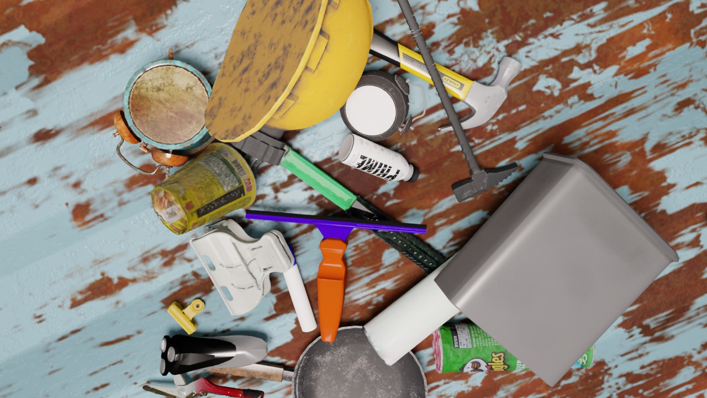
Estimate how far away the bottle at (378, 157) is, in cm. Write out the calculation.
Edge pixels: (340, 144), (418, 177)
Real size parallel to the image plane ≈ 11.5 cm
Apparent size = sqrt((418 - 340)^2 + (177 - 144)^2) = 85 px
Focal length ≈ 510 px
Distance from the camera = focal length * real size / apparent size = 510 * 11.5 / 85 = 69.0 cm
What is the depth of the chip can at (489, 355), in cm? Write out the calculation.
Edge pixels: (433, 350), (594, 346)
Real size parallel to the image plane ≈ 23.5 cm
Apparent size = sqrt((594 - 433)^2 + (350 - 346)^2) = 161 px
Distance from the camera = focal length * real size / apparent size = 510 * 23.5 / 161 = 74.4 cm
